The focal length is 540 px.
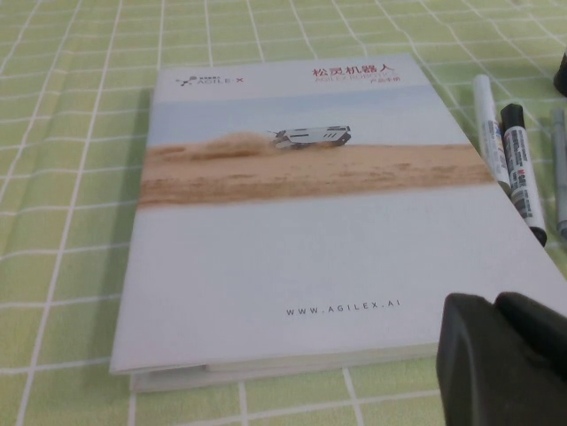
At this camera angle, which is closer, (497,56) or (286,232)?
(286,232)

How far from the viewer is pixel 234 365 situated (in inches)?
9.44

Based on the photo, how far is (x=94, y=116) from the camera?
0.438 m

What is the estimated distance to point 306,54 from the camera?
51.5cm

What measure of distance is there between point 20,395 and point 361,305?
0.532 feet

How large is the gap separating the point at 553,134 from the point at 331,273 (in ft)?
0.733

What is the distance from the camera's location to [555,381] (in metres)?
0.079

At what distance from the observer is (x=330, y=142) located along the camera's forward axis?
358mm

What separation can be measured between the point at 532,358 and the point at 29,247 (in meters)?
0.302

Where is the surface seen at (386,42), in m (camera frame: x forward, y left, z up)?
(0.529, -0.106, 0.175)

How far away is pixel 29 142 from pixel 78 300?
0.590 feet

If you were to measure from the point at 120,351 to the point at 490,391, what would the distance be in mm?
193

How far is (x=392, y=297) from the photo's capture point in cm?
25.9

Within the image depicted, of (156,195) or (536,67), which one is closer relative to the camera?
(156,195)

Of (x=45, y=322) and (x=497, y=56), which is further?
(x=497, y=56)

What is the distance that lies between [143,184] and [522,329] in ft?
0.875

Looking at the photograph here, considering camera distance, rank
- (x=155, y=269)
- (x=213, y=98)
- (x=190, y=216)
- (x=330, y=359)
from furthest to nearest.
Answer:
(x=213, y=98) → (x=190, y=216) → (x=155, y=269) → (x=330, y=359)

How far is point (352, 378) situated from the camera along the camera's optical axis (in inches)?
9.78

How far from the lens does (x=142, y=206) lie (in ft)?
1.024

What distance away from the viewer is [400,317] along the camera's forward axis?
0.251 m

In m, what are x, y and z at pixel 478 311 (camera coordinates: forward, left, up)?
(0.103, -0.038, -0.017)

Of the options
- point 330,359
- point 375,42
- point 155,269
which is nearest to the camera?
point 330,359

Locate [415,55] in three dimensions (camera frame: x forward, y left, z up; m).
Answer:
(0.505, -0.129, 0.155)
